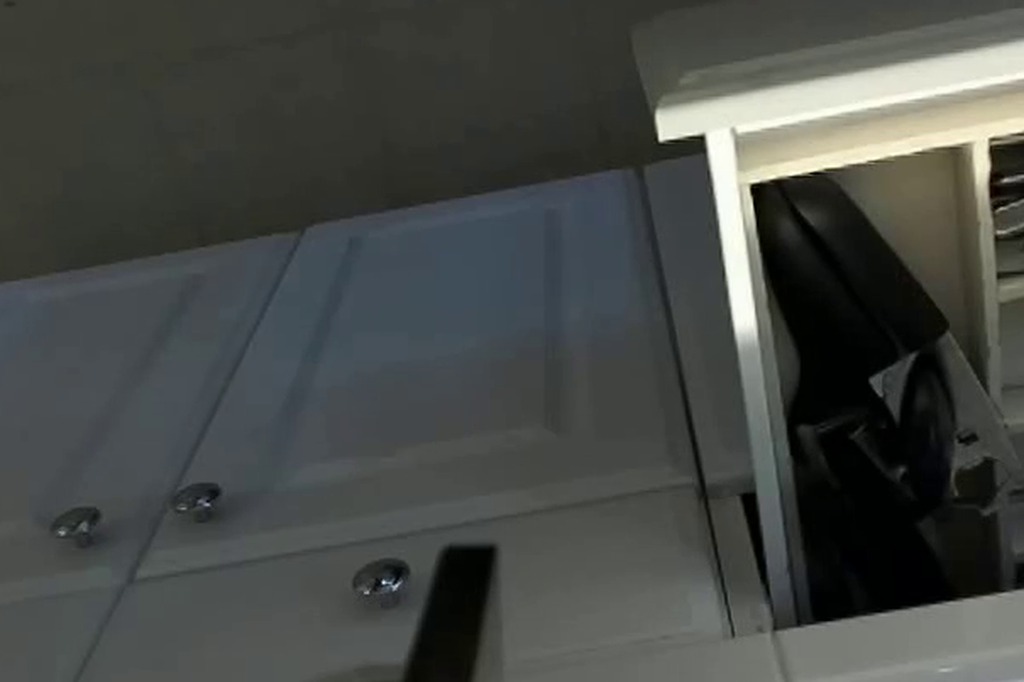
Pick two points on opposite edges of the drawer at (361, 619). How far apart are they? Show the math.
Physical size ≈ 32.9 cm
Edge pixels: (88, 666), (711, 561)
Size in pixels = √((711 − 88)² + (666 − 561)²) = 632 px
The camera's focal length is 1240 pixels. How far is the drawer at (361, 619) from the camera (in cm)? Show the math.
Depth = focal length × physical size ÷ size in pixels = 1240 × 32.9 ÷ 632 = 64.6 cm
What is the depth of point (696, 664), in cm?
55.3
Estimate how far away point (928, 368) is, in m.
0.60
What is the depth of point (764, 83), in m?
0.49
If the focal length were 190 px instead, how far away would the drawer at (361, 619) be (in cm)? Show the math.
Depth = focal length × physical size ÷ size in pixels = 190 × 32.9 ÷ 632 = 9.9 cm
